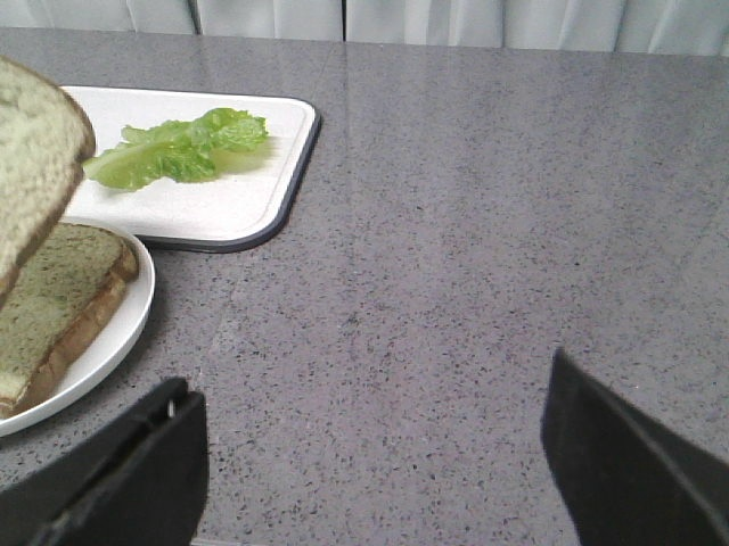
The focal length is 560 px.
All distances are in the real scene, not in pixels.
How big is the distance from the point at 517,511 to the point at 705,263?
0.818ft

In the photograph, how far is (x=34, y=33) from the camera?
2.464 ft

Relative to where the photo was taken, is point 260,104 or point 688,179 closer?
point 688,179

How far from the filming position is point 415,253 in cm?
41.4

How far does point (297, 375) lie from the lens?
1.078 feet

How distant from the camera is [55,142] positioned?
0.970 feet

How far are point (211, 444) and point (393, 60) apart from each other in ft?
1.754

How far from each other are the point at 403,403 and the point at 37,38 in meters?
0.721

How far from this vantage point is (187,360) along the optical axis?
13.29 inches

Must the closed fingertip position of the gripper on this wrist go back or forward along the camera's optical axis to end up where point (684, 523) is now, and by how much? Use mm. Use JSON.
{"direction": "back", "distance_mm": 48}

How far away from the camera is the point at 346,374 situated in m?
0.329

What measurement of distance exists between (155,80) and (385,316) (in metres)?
0.446

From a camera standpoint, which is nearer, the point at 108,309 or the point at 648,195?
the point at 108,309

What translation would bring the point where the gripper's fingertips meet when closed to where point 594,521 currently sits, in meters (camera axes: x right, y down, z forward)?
(0.036, 0.012, -0.022)

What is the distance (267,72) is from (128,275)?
1.225ft

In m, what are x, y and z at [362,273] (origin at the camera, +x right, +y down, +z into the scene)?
(0.001, 0.010, 0.397)

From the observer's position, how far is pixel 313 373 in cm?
33.0

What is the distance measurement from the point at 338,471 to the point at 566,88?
0.518 metres

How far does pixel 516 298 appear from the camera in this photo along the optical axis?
1.240 ft

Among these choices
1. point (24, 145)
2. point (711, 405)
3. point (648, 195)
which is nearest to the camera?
point (24, 145)

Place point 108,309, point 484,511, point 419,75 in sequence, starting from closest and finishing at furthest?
point 484,511 < point 108,309 < point 419,75

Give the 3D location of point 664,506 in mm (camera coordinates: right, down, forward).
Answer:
(39, 32, 73)

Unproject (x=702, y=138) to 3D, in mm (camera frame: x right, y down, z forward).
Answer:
(328, -117, 545)

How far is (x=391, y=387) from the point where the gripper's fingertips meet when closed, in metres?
0.211

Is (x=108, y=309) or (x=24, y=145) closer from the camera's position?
(x=24, y=145)

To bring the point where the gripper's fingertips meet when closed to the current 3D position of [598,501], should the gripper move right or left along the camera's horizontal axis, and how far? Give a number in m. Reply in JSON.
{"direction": "right", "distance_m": 0.036}

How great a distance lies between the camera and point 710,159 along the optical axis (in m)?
0.515
